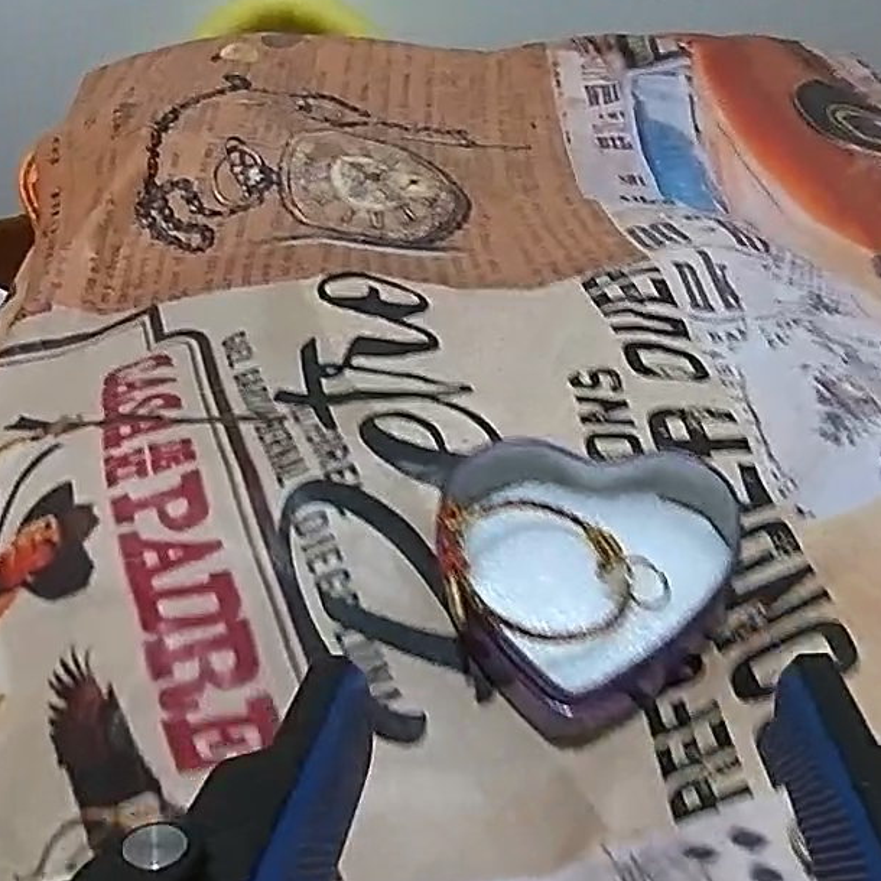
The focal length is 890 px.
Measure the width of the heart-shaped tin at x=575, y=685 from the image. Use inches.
about 3.4 in
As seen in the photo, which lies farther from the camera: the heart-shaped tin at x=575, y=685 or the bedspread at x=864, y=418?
the bedspread
